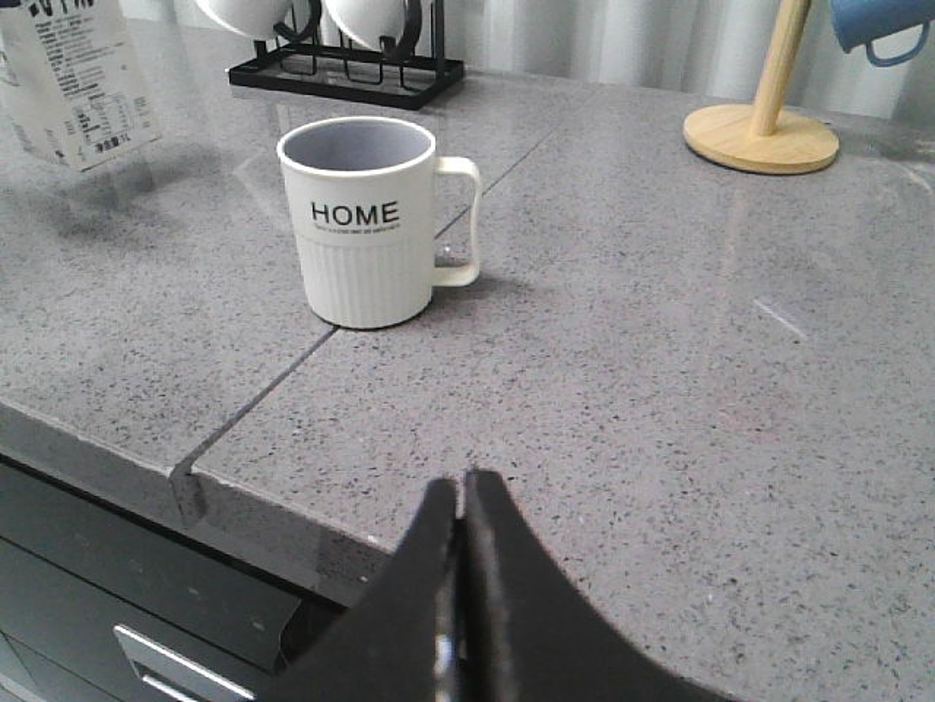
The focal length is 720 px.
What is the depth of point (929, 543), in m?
0.29
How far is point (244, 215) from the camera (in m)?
0.52
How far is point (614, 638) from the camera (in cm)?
7.1
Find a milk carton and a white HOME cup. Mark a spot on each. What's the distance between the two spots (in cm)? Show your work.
Milk carton: at (73, 88), depth ≈ 51.0 cm
White HOME cup: at (358, 174), depth ≈ 34.3 cm
Difference across the image ≈ 24.4 cm
Depth difference = 51.0 − 34.3 = 16.7 cm
Distance = √(difference across the image² + depth difference²) = √(24.4² + 16.7²) = 29.6 cm
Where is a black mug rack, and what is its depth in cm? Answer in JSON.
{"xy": [390, 76], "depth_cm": 76.2}
